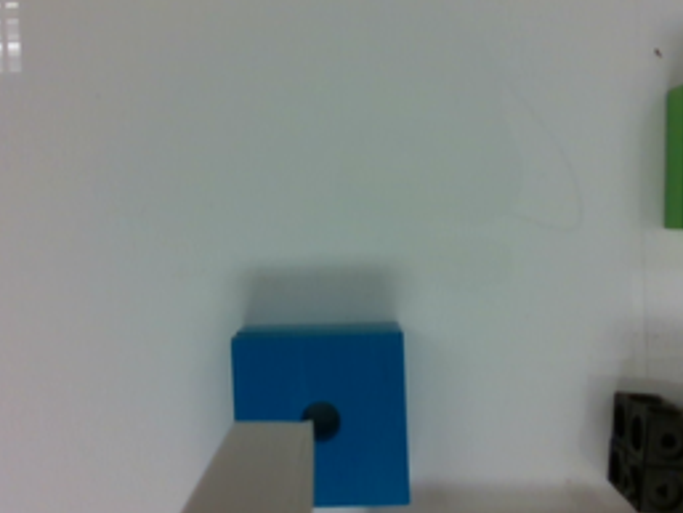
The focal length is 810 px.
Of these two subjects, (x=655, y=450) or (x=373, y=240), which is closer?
(x=655, y=450)

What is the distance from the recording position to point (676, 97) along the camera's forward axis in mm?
333

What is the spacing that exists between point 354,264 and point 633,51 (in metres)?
0.148

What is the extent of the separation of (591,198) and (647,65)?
6.0 centimetres

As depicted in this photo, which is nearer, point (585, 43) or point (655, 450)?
point (655, 450)

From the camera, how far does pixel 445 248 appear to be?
348 millimetres

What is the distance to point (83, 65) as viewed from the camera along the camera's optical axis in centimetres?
34.4

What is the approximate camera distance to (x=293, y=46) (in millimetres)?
343

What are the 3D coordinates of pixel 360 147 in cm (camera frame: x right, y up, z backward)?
(0.8, 4.6, -34.5)

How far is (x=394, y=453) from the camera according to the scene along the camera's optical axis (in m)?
0.326

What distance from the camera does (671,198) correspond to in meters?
0.338

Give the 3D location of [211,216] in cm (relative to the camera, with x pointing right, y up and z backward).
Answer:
(-5.6, 1.7, -34.8)

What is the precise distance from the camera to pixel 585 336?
35.0 cm

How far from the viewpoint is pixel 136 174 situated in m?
0.347

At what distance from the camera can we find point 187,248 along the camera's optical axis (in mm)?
349

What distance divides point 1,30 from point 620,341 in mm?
292

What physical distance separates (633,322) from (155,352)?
205 mm

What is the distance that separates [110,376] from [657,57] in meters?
0.268

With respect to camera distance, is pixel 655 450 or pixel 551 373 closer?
pixel 655 450

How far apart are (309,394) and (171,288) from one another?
77 mm

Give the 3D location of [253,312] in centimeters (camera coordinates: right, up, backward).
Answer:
(-3.8, -2.4, -35.1)
